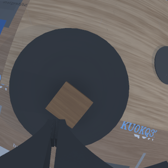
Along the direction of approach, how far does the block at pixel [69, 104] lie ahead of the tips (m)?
That'd be 0.108 metres.
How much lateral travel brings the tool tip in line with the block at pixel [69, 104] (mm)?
Close to 12 millimetres to the right.
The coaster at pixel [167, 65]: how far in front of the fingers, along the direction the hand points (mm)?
Looks like 174 millimetres.
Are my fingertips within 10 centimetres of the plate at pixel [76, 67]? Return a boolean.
false
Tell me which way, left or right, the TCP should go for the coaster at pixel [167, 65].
The answer is right.
